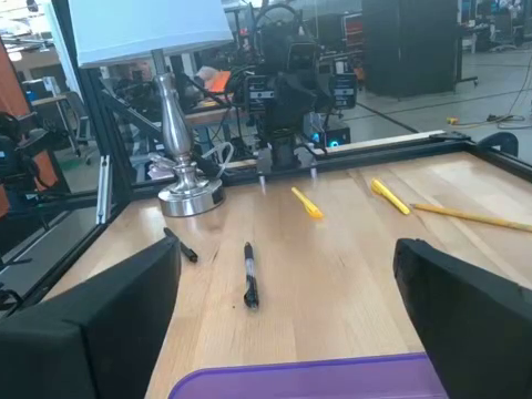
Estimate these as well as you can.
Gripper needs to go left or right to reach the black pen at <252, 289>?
Left.
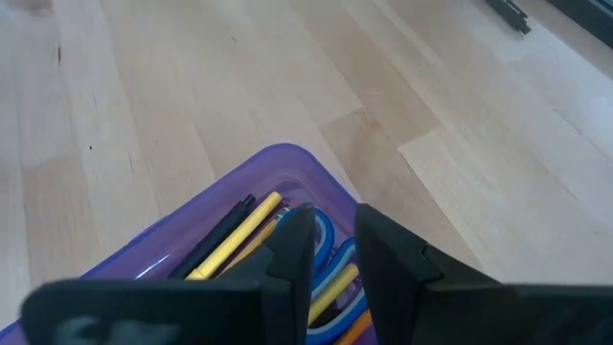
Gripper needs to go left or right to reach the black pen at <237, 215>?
Left.
